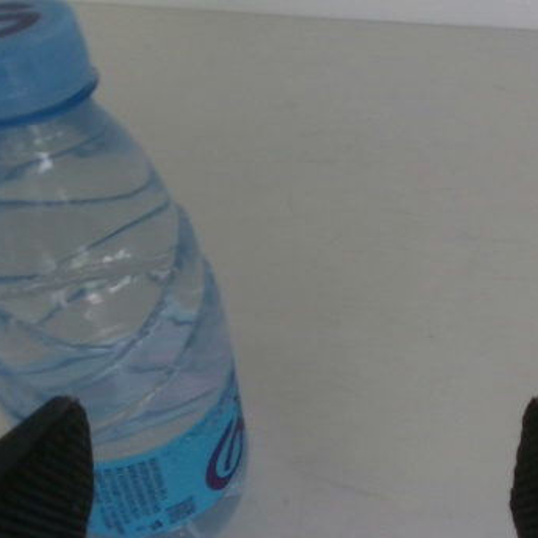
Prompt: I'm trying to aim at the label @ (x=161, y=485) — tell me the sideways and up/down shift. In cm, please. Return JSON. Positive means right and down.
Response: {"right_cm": -3.3, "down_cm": 4.7}

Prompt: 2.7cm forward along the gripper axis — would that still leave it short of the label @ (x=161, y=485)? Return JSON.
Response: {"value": true}

